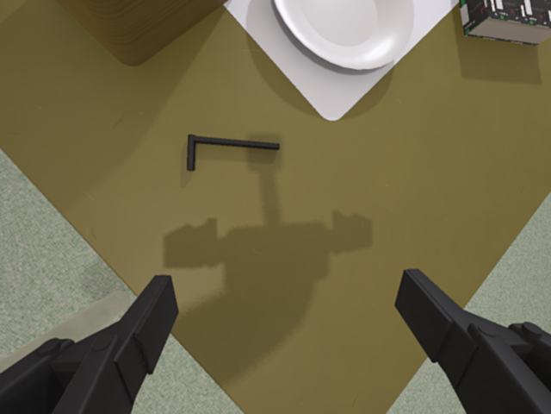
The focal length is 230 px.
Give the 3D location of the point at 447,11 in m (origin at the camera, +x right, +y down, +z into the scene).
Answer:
(0.224, -0.254, 0.299)

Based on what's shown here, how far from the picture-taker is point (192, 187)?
0.205 meters

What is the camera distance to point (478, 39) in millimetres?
308

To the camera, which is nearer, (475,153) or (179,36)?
(179,36)

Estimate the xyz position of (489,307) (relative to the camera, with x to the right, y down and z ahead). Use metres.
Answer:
(1.341, 0.629, 1.437)

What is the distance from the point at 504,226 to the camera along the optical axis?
0.954 feet

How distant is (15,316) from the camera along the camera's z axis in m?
0.883

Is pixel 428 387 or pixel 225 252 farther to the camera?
pixel 428 387

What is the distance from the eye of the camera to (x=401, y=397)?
4.070 ft

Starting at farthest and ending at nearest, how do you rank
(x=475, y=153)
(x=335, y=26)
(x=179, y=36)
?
(x=475, y=153) > (x=335, y=26) > (x=179, y=36)

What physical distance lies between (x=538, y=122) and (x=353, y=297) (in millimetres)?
370

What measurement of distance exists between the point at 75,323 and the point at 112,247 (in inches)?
27.31

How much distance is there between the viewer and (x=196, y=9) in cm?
20.5

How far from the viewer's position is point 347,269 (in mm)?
234

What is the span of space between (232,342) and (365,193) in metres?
0.195

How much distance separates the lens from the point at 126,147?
0.195 metres

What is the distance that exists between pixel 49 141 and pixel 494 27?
50.8 cm
